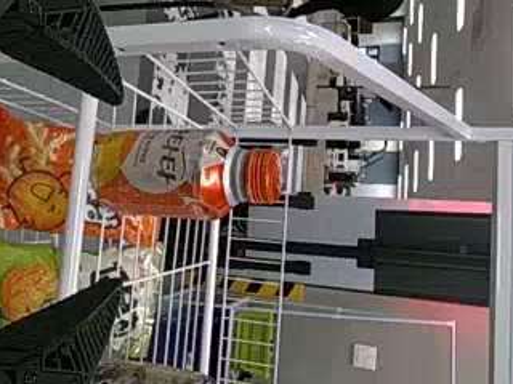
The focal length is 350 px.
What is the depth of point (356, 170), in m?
8.397
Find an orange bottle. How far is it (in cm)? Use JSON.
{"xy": [175, 173], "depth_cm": 22.6}
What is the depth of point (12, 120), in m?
0.446
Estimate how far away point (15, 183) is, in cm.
43.2
